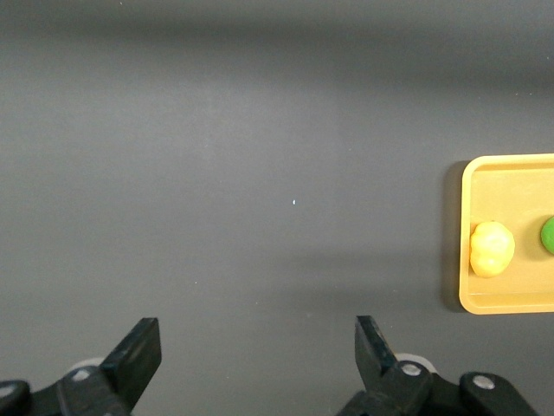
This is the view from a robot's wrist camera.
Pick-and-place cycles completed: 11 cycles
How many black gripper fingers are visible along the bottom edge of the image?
There are two black gripper fingers visible.
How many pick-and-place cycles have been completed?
A total of 11 cycles have been completed.
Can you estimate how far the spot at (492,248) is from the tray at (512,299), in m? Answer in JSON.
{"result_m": 0.129}
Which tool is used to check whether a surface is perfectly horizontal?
A spirit level
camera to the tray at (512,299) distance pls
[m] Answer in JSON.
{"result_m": 0.579}
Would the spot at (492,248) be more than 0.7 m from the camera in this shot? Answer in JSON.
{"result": false}
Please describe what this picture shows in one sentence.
The picture shows a grey surface with a yellow tray at the right edge holding a lumpy yellow object and a partly visible rounded green object, while black gripper fingers appear along the bottom.
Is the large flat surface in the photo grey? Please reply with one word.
Yes
